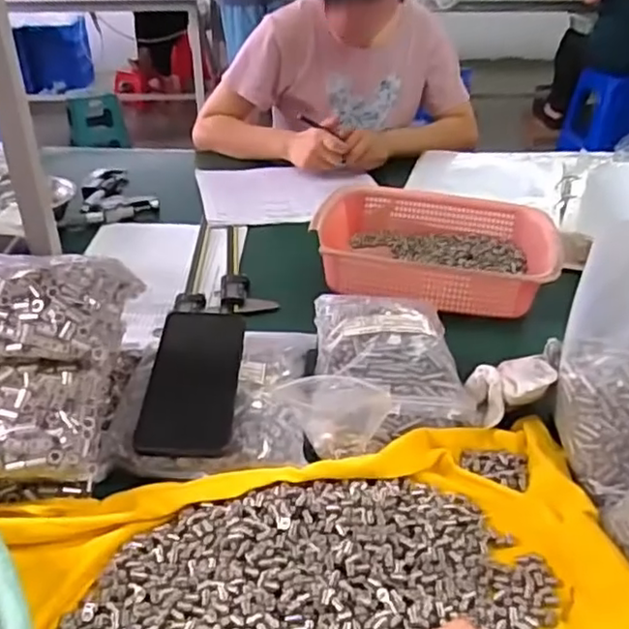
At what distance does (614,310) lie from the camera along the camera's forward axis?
1.788 feet

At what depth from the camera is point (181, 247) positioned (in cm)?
89.4

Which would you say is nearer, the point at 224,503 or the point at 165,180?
the point at 224,503

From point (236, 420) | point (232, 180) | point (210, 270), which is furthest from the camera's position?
point (232, 180)

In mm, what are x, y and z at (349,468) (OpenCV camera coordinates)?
(29, 126, 526)

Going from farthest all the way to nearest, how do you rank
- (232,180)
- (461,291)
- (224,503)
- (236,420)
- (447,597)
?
(232,180), (461,291), (236,420), (224,503), (447,597)

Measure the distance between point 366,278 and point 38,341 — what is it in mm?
400

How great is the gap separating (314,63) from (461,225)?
0.458m

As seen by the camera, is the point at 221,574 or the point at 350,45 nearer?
the point at 221,574

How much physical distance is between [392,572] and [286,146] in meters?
0.827

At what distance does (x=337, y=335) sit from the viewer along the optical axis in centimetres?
63.9

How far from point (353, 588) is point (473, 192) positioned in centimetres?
78.2

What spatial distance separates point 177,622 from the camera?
419 mm

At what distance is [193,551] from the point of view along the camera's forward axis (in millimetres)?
468

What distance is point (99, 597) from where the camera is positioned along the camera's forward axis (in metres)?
0.447

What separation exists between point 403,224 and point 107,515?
0.603 m

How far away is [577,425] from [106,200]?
748 millimetres

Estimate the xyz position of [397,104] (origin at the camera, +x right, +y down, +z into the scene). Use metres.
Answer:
(0.159, -0.402, 1.237)

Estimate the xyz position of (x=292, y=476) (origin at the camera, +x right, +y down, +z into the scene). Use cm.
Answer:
(-1.7, 12.9, 51.1)

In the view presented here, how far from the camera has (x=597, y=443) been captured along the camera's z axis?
0.520 m

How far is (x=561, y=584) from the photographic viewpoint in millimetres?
465

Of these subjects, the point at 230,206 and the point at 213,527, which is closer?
the point at 213,527

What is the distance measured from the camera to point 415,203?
0.950 m
